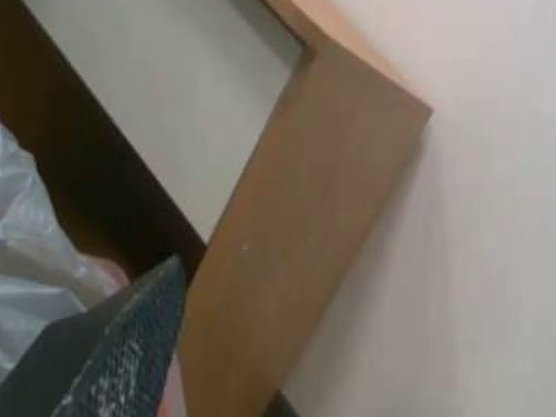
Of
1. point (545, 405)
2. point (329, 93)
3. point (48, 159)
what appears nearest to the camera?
point (329, 93)

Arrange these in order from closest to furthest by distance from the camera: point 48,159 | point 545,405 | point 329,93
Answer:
point 329,93, point 545,405, point 48,159

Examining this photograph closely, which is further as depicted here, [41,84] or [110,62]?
[41,84]

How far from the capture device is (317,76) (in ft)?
1.377

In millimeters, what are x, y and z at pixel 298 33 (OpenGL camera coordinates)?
(16, 96, -398)

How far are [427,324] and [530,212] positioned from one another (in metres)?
0.176

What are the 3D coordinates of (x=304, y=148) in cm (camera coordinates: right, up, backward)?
(2.4, 3.9, -46.5)

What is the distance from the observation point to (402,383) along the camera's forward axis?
709 millimetres

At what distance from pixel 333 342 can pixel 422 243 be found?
0.575 feet

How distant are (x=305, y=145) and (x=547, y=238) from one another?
351mm

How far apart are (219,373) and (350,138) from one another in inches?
9.45

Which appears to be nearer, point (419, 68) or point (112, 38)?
point (112, 38)

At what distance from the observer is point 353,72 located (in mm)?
456

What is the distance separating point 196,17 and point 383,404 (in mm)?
471

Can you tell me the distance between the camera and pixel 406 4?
0.701 meters

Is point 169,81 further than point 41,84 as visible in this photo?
No

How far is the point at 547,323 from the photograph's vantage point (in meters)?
0.611

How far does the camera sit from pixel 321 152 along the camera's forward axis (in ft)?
1.611

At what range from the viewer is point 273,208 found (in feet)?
1.572

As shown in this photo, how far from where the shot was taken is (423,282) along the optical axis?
0.692 metres

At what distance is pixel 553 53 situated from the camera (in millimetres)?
604

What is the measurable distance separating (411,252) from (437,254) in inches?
1.43

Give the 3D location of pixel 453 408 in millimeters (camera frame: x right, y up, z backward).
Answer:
(235, -203, -672)
